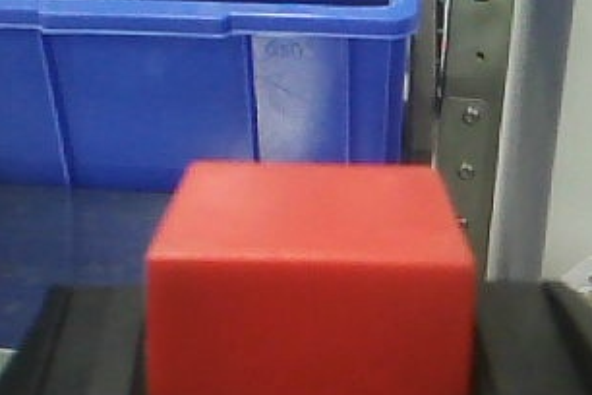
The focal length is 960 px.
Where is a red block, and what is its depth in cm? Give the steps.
Position in the image: (312, 287)
Opposite edges: (148, 351), (471, 362)
Size in pixels = sqrt((471 - 148)^2 + (362 - 351)^2) = 323 px
True size: about 3.2 cm
Depth = focal length * true size / size in pixels = 960 * 3.2 / 323 = 9.5 cm
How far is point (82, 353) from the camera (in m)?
0.094
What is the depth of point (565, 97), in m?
0.827
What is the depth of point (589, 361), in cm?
9.0
